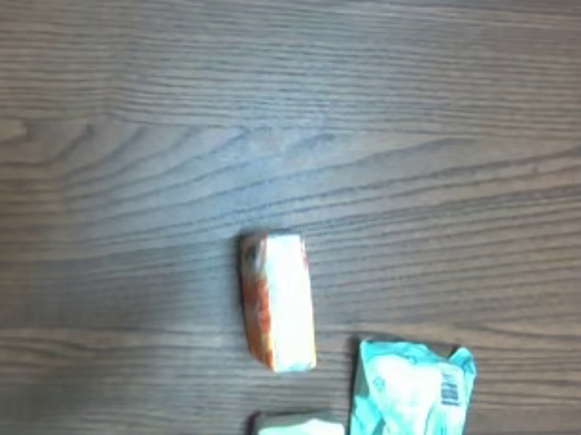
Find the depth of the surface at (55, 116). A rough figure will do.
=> About 35 cm.
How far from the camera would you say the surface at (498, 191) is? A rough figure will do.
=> About 42 cm.
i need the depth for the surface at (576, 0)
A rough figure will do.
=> About 44 cm.
